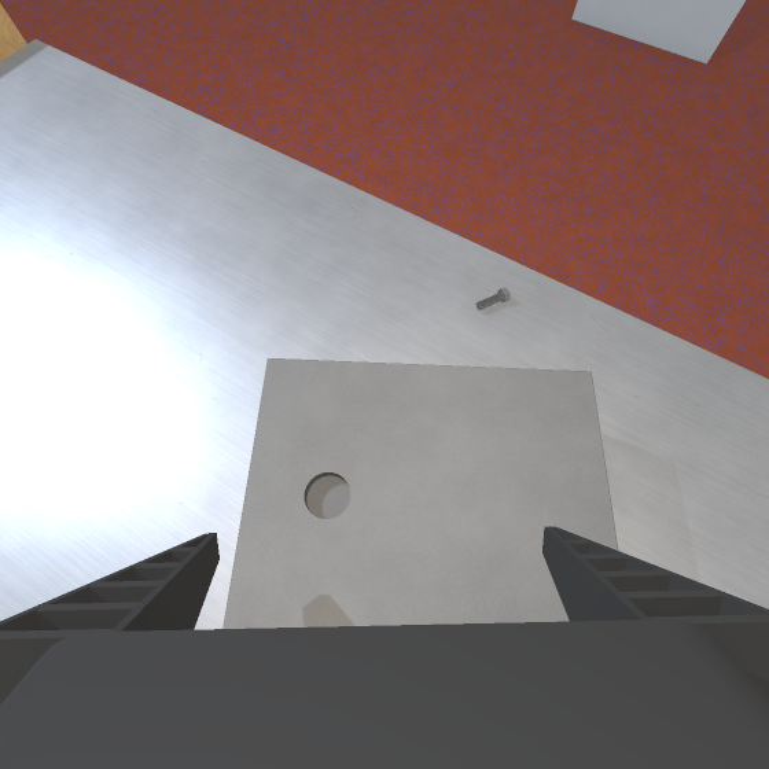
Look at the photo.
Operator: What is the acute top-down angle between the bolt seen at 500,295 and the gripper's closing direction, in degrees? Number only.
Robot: 25
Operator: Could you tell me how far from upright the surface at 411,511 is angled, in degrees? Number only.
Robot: 90
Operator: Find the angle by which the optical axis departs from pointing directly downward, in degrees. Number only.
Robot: 24
